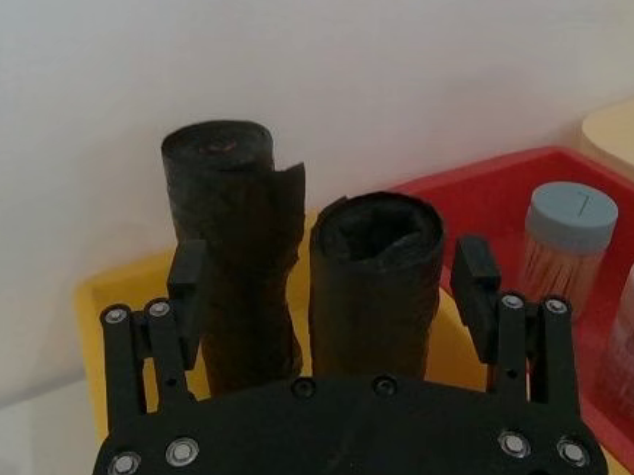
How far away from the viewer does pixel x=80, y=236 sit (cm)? Somewhere near 31.2 cm.
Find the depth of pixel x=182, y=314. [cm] 15.7 cm, roughly.
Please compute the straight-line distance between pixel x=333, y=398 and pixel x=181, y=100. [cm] Straight line: 21.7 cm.
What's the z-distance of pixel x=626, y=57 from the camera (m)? Roughly 0.473 m.
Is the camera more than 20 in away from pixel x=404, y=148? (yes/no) No
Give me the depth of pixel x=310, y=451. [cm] The depth is 11.3 cm.
